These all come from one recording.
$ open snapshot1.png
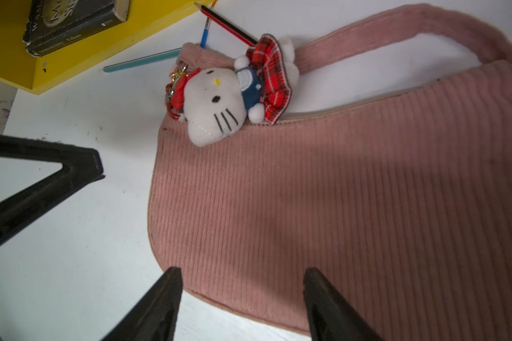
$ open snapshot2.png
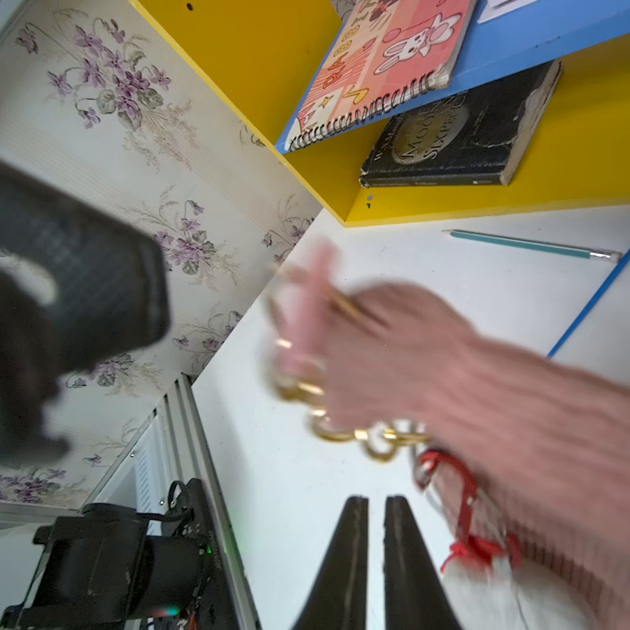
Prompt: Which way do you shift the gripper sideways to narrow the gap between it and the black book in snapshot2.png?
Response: right

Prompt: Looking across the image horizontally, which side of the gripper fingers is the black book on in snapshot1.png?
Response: left

